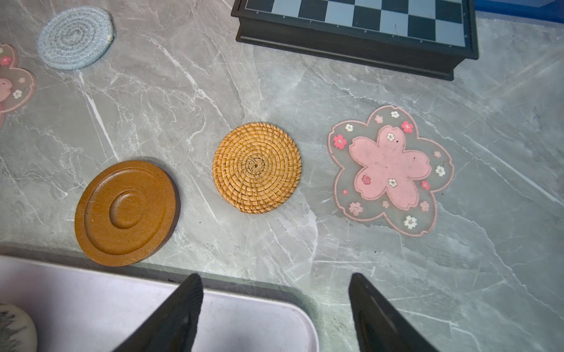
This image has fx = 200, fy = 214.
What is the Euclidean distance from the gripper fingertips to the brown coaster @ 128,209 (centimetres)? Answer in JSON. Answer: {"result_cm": 22}
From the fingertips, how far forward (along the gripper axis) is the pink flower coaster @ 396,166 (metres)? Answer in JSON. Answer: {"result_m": 0.16}
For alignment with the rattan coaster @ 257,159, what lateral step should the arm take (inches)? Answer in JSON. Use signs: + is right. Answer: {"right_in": -1}
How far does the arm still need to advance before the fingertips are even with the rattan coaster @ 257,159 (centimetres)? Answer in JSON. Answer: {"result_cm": 16}
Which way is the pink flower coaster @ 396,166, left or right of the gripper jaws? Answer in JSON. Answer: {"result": "right"}
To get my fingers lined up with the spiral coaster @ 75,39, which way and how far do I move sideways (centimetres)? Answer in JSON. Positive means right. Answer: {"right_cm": -29}
